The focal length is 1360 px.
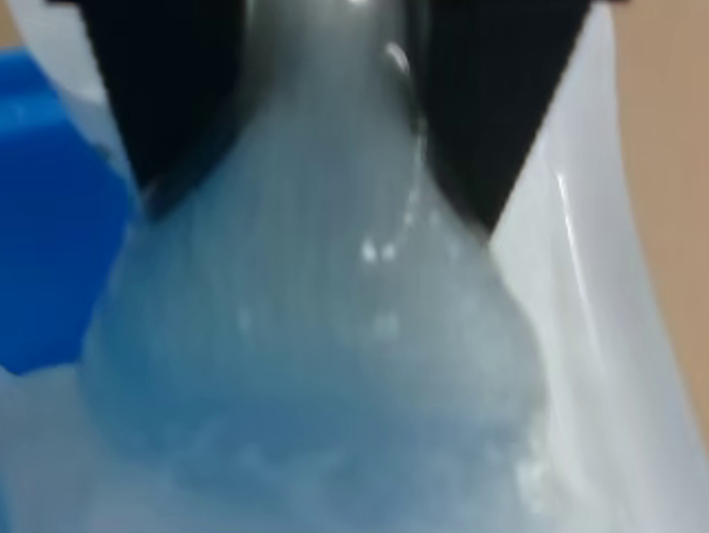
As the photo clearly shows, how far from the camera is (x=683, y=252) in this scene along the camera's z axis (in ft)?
1.282

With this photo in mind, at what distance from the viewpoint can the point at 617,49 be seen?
0.440 metres

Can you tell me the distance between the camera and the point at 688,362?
367 millimetres

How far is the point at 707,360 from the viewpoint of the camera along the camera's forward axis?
36.9cm

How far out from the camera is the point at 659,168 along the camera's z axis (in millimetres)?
410

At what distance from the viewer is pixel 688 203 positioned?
15.86 inches

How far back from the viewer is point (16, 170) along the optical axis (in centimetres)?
21.2

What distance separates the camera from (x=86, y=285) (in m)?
0.250

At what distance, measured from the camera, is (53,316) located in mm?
251
